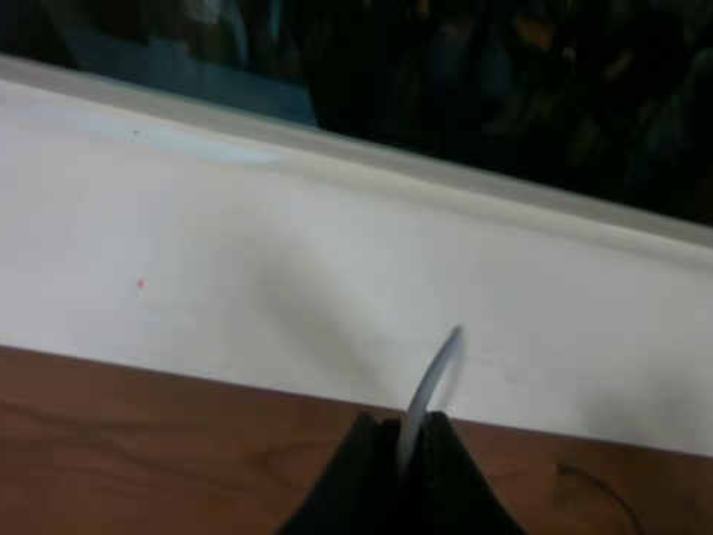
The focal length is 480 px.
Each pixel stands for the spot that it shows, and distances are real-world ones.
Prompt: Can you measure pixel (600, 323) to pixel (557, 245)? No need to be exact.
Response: 0.14 m

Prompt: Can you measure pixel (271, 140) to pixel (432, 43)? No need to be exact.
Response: 0.17 m

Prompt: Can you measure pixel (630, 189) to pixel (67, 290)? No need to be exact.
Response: 0.65 m

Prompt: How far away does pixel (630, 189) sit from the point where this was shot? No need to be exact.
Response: 0.51 m

